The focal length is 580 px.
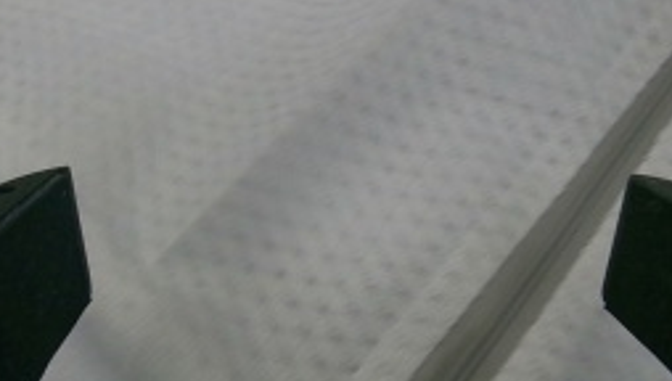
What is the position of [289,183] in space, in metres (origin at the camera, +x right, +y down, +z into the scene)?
(-0.012, -0.002, 0.149)

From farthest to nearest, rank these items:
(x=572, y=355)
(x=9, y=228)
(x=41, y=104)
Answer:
(x=41, y=104) → (x=572, y=355) → (x=9, y=228)

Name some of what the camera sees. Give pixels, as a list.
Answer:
- mesh bag (382,91)

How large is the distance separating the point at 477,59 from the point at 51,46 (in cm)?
12.6

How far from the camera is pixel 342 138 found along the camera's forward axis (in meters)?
0.156

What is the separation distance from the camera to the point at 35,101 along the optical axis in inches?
6.28

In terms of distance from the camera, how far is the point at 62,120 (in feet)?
0.514

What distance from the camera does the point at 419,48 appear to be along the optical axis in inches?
6.70

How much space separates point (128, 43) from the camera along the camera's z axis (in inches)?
6.63

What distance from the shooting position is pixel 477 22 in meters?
0.176

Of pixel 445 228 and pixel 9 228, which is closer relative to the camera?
pixel 9 228

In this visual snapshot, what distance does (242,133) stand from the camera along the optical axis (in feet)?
0.509

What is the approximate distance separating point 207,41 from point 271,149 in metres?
0.042

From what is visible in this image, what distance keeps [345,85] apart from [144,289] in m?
0.077

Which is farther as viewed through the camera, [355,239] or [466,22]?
[466,22]

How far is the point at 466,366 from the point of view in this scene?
130 mm

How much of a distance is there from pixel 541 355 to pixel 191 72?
118 mm

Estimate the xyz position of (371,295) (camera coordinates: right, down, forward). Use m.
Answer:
(0.008, 0.025, 0.136)
